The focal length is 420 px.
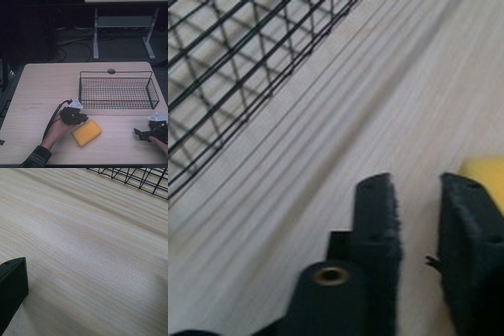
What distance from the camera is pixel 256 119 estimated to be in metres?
0.16

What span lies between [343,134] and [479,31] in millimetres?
81

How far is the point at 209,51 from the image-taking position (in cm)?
17.3

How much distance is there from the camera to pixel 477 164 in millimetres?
111

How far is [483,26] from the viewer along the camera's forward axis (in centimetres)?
18.4

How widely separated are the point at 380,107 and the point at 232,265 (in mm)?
78

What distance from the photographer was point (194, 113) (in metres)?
0.16

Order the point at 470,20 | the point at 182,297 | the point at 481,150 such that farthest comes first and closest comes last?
the point at 470,20 > the point at 481,150 > the point at 182,297

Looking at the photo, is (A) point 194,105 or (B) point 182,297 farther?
(A) point 194,105

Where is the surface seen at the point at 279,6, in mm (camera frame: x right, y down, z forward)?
(-23, -68, 183)

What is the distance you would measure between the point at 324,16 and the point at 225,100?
2.25 inches

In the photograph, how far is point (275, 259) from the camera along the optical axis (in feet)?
0.45

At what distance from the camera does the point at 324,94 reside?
165mm

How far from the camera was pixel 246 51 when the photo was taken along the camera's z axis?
17.3 centimetres

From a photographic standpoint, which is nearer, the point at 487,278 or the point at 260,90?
the point at 487,278

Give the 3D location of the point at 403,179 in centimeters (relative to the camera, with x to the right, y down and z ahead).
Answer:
(2.4, 0.4, 14.9)

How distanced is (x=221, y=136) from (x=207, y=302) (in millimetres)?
58

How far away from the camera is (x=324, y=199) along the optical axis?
0.477ft

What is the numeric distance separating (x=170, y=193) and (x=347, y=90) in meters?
0.07

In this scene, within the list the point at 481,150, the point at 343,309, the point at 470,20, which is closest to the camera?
the point at 343,309

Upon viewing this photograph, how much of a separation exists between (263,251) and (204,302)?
0.02 metres

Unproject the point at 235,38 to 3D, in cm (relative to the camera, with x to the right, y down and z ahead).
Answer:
(-4.0, -5.2, 17.7)

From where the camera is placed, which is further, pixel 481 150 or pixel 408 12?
pixel 408 12
